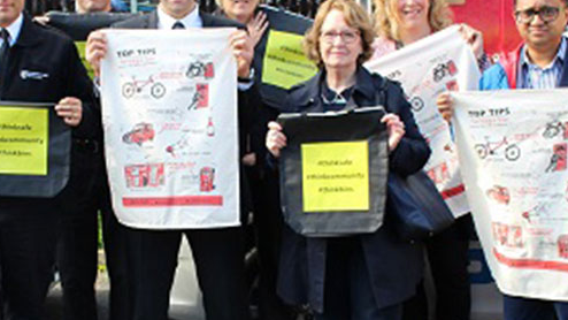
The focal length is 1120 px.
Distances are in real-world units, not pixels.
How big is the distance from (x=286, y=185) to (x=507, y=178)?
34.6 inches

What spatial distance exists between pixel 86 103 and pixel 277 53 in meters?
0.92

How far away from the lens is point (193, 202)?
15.3ft

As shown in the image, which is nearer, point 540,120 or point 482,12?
point 540,120

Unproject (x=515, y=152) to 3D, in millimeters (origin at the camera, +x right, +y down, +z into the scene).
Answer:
(884, -28, 4332)

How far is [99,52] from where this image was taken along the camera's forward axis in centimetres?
467

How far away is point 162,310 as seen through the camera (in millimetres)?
4852

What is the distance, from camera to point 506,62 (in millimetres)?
4608

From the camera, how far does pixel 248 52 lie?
4645 mm

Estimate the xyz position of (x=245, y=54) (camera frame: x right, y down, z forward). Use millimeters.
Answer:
(-160, -435, 4637)

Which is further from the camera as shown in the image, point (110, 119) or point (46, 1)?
point (46, 1)

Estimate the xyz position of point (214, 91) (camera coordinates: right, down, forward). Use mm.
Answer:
(-290, -285, 4673)

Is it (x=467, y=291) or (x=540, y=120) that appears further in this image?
(x=467, y=291)

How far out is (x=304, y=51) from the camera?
5.06m

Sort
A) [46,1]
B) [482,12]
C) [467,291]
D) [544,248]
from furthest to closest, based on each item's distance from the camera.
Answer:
[46,1]
[482,12]
[467,291]
[544,248]

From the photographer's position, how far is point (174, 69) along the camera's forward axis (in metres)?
4.67

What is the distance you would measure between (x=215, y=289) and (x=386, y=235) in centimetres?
81

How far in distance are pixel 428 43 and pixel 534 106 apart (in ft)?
2.69

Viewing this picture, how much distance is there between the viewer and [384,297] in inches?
176

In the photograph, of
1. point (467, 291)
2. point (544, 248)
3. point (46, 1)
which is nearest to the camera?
point (544, 248)

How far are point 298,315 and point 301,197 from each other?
43.4 inches

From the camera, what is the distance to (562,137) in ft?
14.0

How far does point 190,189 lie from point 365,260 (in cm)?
78
